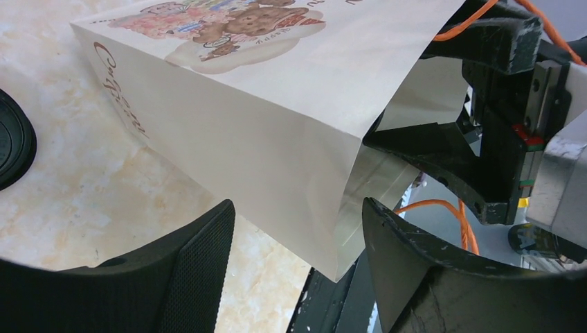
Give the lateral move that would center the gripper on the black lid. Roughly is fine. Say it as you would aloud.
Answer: Two hundred twenty-seven millimetres to the left
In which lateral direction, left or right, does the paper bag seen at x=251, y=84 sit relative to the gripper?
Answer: Left
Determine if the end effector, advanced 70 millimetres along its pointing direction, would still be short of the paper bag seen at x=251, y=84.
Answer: No
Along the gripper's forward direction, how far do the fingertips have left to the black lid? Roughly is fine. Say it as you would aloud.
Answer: Ninety-three millimetres
